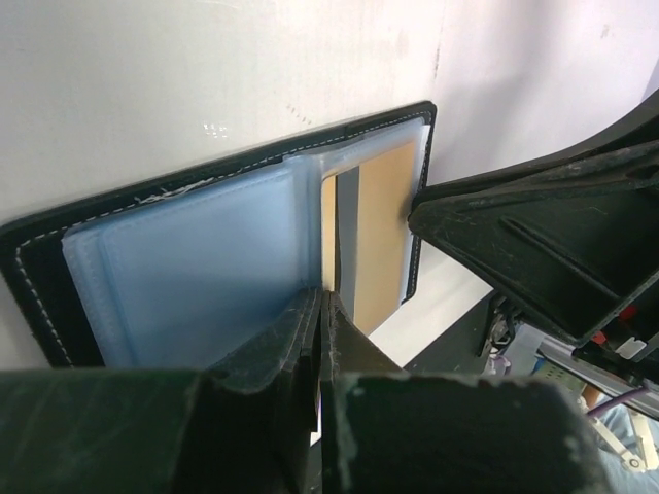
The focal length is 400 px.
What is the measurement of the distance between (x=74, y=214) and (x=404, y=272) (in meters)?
0.150

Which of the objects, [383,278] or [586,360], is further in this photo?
[586,360]

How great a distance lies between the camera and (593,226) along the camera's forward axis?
141mm

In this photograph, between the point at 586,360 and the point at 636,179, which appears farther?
the point at 586,360

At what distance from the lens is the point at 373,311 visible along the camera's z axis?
194 mm

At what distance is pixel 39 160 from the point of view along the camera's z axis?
0.083 metres

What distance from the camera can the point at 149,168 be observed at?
0.324 ft

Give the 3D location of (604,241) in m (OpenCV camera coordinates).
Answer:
(0.098, -0.003, 0.142)

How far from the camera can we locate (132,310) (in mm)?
104

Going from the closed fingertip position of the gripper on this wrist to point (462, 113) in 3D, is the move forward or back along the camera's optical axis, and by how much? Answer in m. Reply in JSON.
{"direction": "forward", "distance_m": 0.044}

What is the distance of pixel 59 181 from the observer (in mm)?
87

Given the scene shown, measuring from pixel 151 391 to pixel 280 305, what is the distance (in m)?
0.110

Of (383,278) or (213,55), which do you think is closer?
(213,55)

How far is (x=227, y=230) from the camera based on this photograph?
0.116 meters

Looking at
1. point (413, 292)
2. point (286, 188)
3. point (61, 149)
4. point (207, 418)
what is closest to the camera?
point (207, 418)

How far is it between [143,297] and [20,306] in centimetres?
2.6

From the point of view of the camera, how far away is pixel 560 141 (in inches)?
12.85

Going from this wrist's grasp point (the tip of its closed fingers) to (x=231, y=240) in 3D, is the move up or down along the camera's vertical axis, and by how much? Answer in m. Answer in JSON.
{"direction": "up", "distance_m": 0.019}

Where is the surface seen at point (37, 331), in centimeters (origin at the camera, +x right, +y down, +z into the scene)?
(-6.7, 1.9, 9.2)

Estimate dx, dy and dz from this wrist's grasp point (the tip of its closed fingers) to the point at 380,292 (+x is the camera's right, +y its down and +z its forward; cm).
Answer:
(2.8, 0.4, 4.2)

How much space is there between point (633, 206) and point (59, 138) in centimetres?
16.8

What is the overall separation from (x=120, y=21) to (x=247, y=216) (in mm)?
56

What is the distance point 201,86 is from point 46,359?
0.077 m

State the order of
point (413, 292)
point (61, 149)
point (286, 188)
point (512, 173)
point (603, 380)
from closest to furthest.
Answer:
point (61, 149) → point (286, 188) → point (512, 173) → point (413, 292) → point (603, 380)

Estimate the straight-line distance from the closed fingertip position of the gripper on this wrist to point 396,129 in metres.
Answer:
0.069

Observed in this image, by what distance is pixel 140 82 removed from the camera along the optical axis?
0.090 m

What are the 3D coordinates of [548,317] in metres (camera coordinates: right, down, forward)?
(0.085, 0.026, 0.156)
